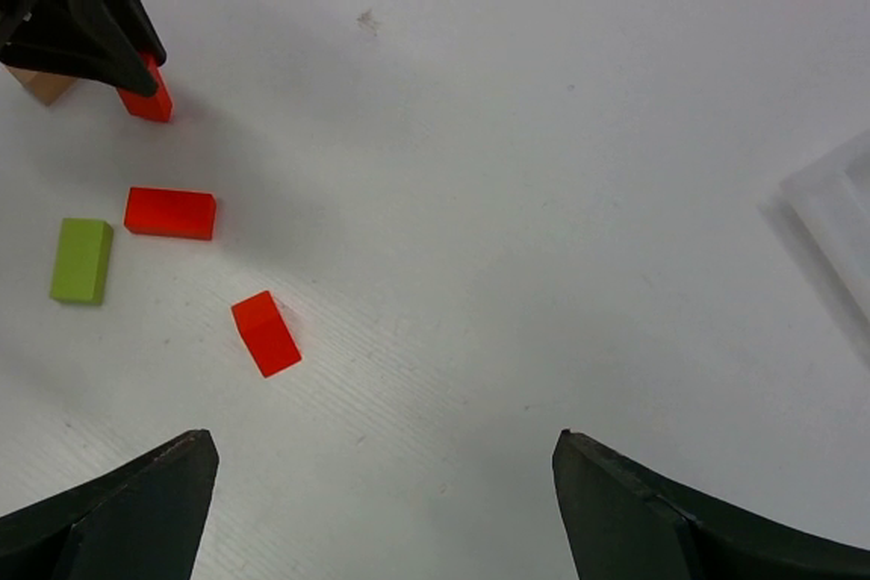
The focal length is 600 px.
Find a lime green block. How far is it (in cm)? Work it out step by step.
Pixel: (80, 253)
Endpoints: (75, 302), (88, 220)
Size in pixels = √((88 - 75)² + (302 - 220)²) = 83 px
Physical size ≈ 5.0 cm
Depth = focal length · physical size / size in pixels = 600 · 5.0 / 83 = 36.1 cm
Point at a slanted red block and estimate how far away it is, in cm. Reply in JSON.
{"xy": [159, 106], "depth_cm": 36.0}
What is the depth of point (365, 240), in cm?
36.3
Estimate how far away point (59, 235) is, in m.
0.348
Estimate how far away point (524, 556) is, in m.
0.333
